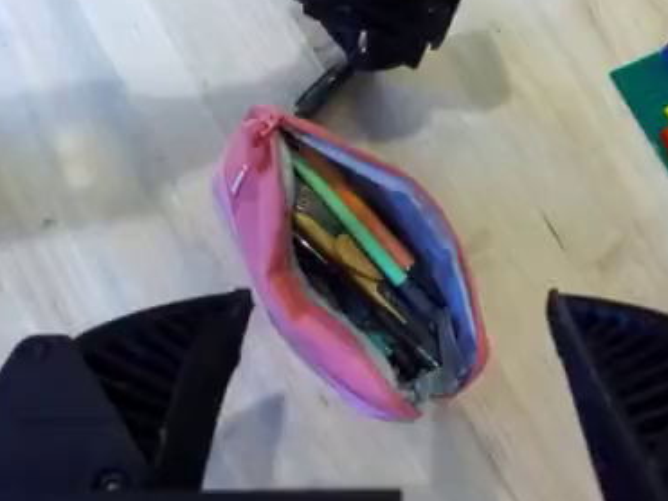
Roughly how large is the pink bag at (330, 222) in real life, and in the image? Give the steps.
True size: about 21.0 cm
Edges: (261, 108), (437, 398)
Apparent size = sqrt((437 - 261)^2 + (398 - 108)^2) = 339 px
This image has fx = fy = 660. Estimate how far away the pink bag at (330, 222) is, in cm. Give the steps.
Depth = focal length * true size / apparent size = 660 * 21.0 / 339 = 40.9 cm
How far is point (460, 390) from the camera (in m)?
0.414
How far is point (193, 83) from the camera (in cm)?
48.1
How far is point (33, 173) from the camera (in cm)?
44.5
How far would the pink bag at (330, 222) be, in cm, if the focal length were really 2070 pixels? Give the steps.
Depth = focal length * true size / apparent size = 2070 * 21.0 / 339 = 128.2 cm
